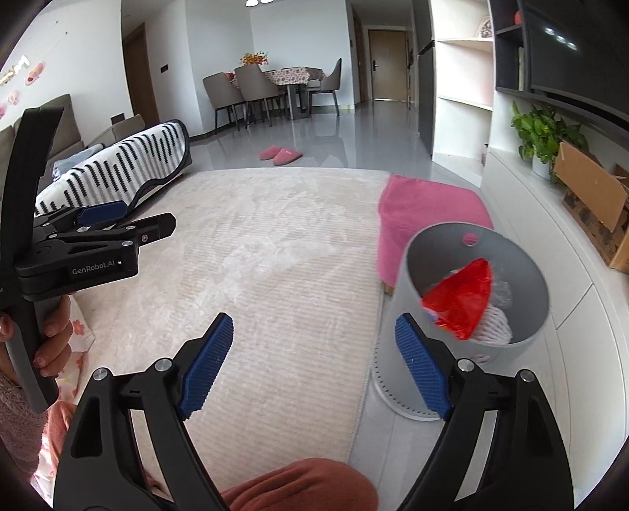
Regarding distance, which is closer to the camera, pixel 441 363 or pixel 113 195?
pixel 441 363

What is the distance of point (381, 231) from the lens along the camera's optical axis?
48.2cm

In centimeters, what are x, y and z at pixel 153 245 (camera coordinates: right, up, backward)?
(-68.2, 3.3, -86.6)

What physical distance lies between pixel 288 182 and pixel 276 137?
4.112 ft

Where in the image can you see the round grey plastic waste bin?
(527, 342)

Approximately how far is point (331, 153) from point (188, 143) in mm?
998

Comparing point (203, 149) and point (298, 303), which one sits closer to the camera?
point (298, 303)

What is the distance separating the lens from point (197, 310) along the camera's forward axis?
1.944 ft

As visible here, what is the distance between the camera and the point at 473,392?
0.204 ft

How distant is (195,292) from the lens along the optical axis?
64.6 centimetres

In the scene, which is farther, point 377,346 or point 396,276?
point 396,276

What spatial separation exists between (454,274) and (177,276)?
0.769m

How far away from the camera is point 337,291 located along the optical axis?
0.612 metres

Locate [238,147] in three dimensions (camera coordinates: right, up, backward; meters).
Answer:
(-0.706, 0.970, -2.014)

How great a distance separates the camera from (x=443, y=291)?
0.234m

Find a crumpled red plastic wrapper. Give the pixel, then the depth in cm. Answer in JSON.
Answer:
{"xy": [464, 303], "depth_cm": 22.0}

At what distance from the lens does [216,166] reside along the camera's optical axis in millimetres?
1624

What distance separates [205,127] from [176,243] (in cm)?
271.7

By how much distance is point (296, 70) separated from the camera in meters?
2.360
